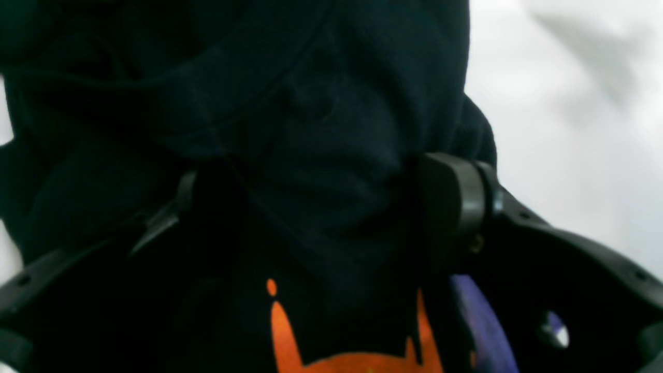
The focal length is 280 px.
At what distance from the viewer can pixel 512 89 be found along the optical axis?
0.463ft

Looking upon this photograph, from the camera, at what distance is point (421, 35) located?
105mm

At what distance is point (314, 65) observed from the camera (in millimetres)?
100

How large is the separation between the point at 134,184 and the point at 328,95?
0.246ft

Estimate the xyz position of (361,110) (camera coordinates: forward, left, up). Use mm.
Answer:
(100, -9, 28)

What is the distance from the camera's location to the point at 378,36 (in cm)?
10.0

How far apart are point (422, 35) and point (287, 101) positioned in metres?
0.057

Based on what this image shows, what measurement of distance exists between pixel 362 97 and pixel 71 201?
0.106 metres

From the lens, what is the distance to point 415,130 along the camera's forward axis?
4.05 inches

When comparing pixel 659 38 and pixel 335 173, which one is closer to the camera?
pixel 335 173

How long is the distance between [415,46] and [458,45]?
18 mm

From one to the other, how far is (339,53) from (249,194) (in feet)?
0.194

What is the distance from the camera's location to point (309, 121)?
0.322 ft

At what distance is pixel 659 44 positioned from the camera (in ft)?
0.451

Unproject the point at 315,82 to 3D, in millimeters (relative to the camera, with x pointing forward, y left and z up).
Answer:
(100, 8, 38)

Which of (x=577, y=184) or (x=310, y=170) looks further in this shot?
(x=577, y=184)

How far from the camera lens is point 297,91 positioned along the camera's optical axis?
99mm

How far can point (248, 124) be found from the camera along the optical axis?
0.100 metres

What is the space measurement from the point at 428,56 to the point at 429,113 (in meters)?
0.021

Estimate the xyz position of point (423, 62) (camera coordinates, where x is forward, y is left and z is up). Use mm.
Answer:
(105, -32, 47)
